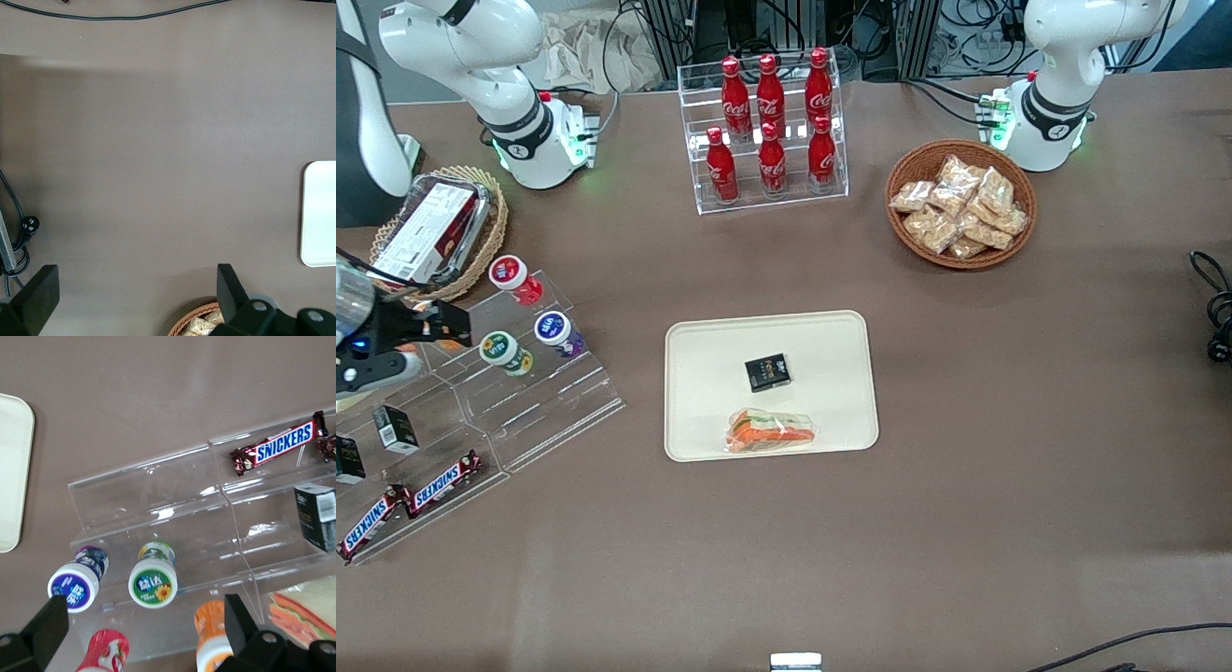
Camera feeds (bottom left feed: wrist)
Prompt: Give the sideways, vertical and forward/back distances from the fingertips to the orange-lidded bottle at <213, 632>. Tell me briefly.
Response: Roughly 0.057 m right, 0.089 m down and 0.103 m forward.

Prompt: How far the fingers are from the green gum at <153, 580>? Tell me briefly.
Response: Roughly 0.148 m.

Prompt: The purple-lidded bottle at <77, 581> is how far from the camera? Tell me briefly.
Response: That's 0.302 m.

Prompt: gripper to the purple-lidded bottle at <77, 581>: go left or go right? Tell me briefly.
Response: Should be left.

